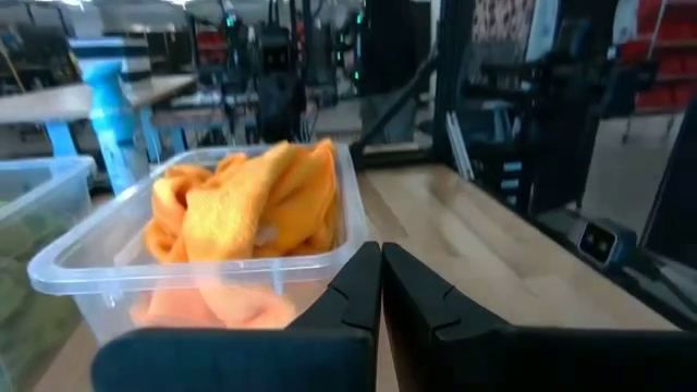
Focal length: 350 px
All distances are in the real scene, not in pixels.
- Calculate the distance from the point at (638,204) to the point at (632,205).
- 0.045 m
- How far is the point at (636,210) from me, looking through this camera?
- 2.167 m
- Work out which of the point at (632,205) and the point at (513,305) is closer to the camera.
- the point at (513,305)
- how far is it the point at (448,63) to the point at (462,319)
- 0.767 m
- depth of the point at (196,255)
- 0.231 m
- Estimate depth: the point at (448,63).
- 0.740 m
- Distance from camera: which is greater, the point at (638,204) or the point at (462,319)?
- the point at (638,204)
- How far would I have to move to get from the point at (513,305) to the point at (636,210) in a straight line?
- 2.423 m
